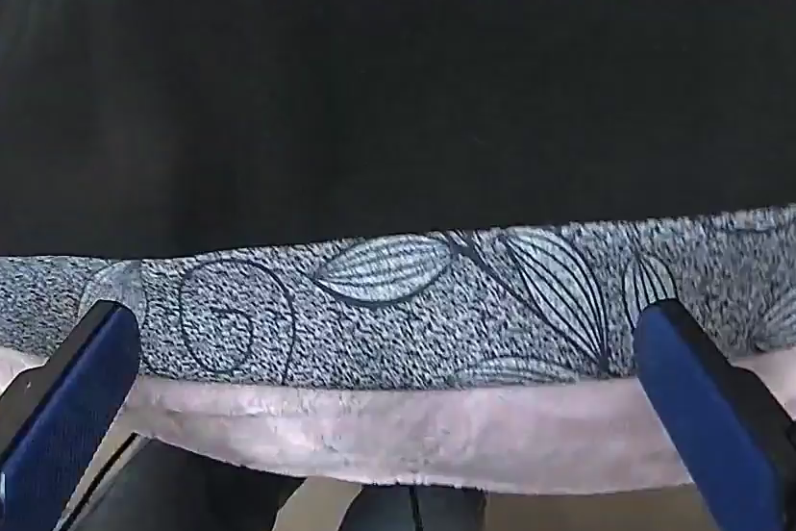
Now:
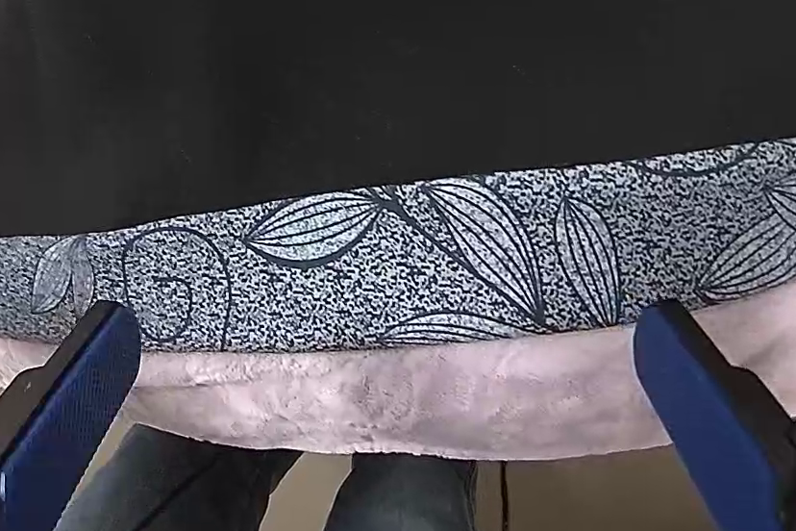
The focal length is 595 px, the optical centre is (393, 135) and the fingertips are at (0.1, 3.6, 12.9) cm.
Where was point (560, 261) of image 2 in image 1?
[626, 310]
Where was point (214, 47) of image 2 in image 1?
[287, 79]
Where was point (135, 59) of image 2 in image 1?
[199, 84]
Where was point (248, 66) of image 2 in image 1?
[322, 102]
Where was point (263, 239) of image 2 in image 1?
[332, 277]
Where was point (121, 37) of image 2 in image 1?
[185, 61]
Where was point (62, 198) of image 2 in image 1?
[110, 218]
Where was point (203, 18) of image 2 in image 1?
[276, 49]
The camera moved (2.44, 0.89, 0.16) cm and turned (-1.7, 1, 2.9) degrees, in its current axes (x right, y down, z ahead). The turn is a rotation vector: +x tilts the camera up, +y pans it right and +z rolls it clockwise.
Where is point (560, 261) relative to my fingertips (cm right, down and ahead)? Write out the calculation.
Match in image 1: (626, 310)
Lens distortion: too large to triangulate
Estimated depth ≈ 19.0 cm
Right of the camera ≈ 5.6 cm
Down from the camera ≈ 4.2 cm
Offset = (right, down, depth) - fingertips = (5.6, 4.2, 19.0) - (0.1, 3.6, 12.9) = (5.5, 0.6, 6.1) cm
Between the fingers? no
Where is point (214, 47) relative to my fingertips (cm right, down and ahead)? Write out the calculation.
Match in image 1: (287, 79)
Lens distortion: too large to triangulate
Estimated depth ≈ 21.3 cm
Right of the camera ≈ -6.6 cm
Down from the camera ≈ -3.3 cm
Offset = (right, down, depth) - fingertips = (-6.6, -3.3, 21.3) - (0.1, 3.6, 12.9) = (-6.7, -6.9, 8.4) cm
Between the fingers? no
